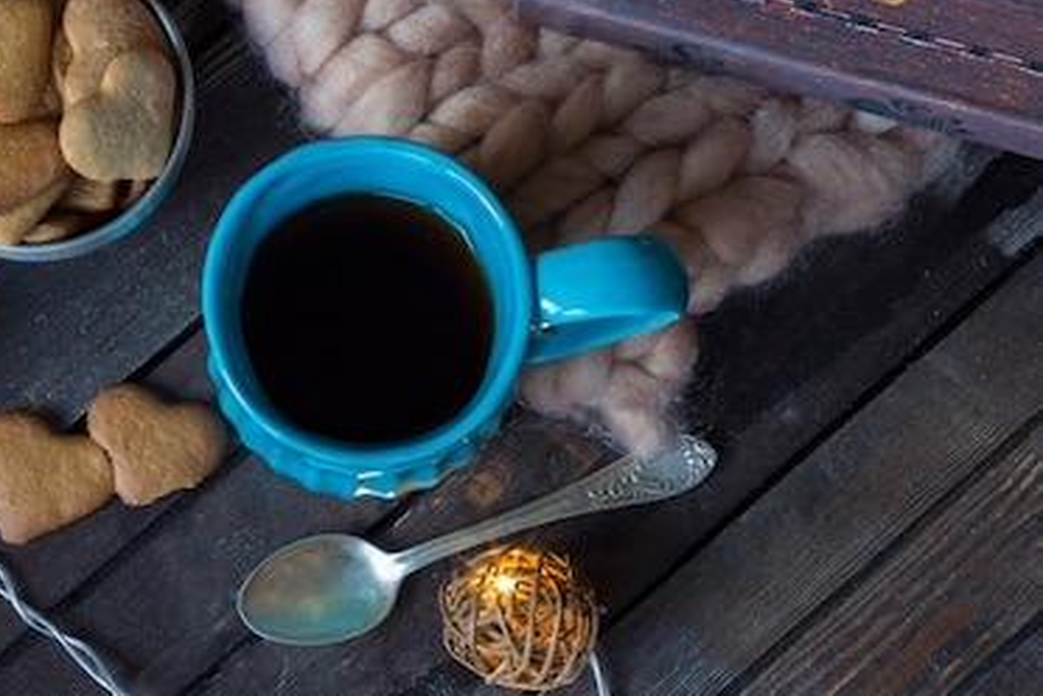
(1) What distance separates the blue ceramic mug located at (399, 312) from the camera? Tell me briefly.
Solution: About 79.1 centimetres.
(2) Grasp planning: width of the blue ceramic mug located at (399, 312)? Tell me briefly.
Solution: My estimate is 12.8 centimetres.
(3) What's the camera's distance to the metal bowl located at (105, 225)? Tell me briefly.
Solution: About 82.2 centimetres from the camera.
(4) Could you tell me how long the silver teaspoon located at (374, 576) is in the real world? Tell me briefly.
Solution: I make the silver teaspoon located at (374, 576) about 14.0 centimetres.
